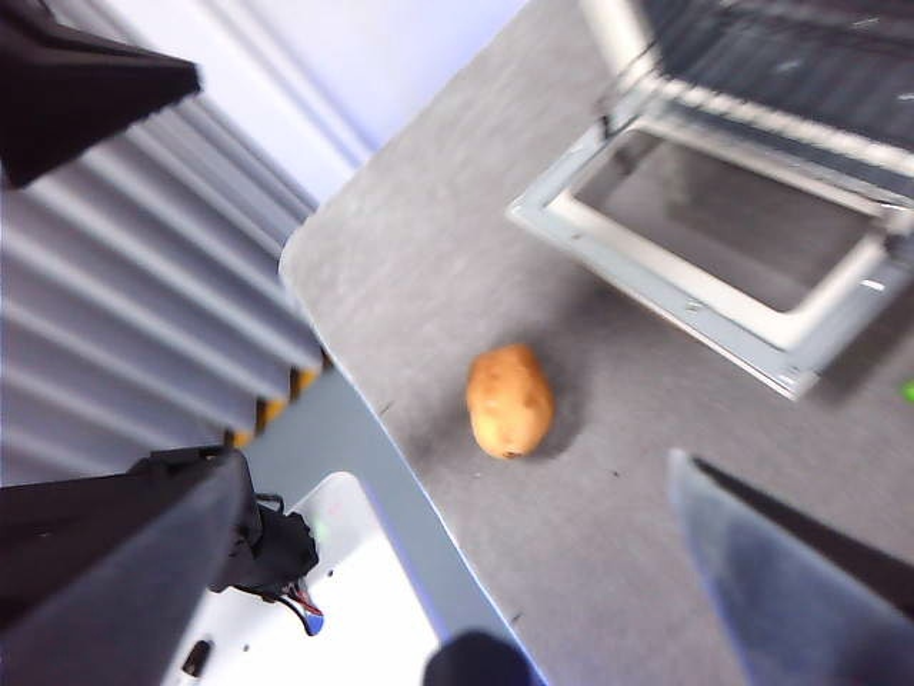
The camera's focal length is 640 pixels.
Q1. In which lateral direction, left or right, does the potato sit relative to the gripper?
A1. Right.

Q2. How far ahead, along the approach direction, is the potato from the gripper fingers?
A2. 29.4 cm.

